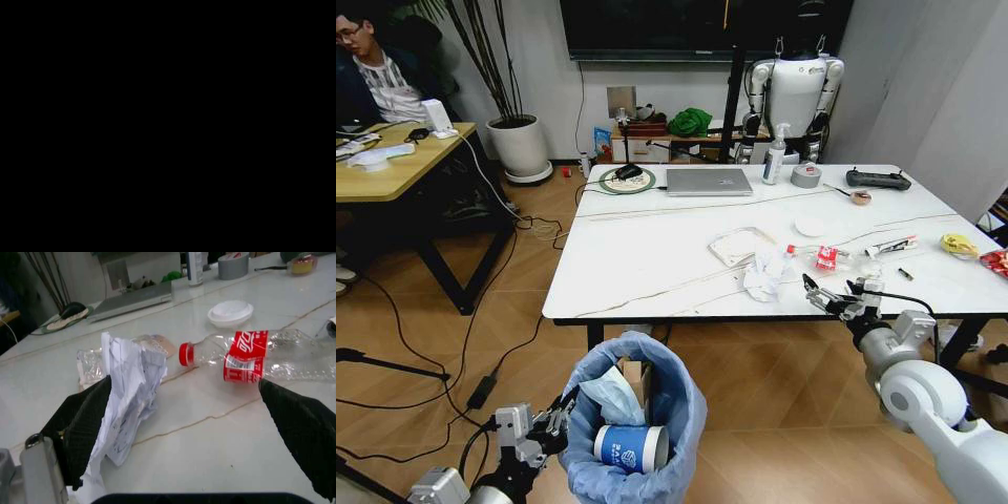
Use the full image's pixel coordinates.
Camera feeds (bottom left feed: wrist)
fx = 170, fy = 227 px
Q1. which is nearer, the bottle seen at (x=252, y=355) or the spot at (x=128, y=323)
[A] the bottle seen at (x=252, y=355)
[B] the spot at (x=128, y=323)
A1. A

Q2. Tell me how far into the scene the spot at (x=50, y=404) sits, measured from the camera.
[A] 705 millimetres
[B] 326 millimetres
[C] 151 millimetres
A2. B

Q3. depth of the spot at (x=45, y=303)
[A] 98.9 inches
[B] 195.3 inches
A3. A

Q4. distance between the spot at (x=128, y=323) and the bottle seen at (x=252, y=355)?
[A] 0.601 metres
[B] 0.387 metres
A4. B

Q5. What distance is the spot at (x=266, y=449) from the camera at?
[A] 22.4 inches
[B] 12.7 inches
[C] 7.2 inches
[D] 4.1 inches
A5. C

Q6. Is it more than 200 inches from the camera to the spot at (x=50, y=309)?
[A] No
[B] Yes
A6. A

